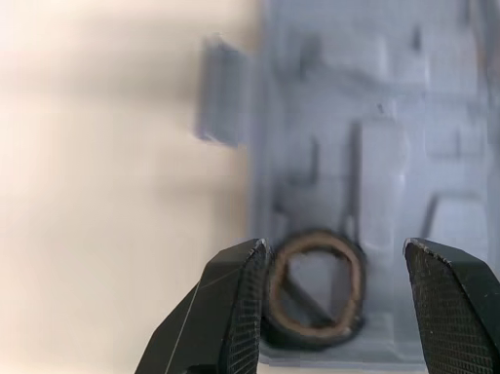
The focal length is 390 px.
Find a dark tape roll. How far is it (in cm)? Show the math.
Location: (284, 331)
Endpoints: (310, 348), (319, 230)
Size in the image = √((319 - 310)² + (348 - 230)²) = 118 px
Physical size ≈ 4.4 cm
Depth = focal length · physical size / size in the image = 390 · 4.4 / 118 = 14.5 cm
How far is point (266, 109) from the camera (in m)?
0.16
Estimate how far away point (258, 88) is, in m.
0.15
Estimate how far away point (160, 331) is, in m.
0.07
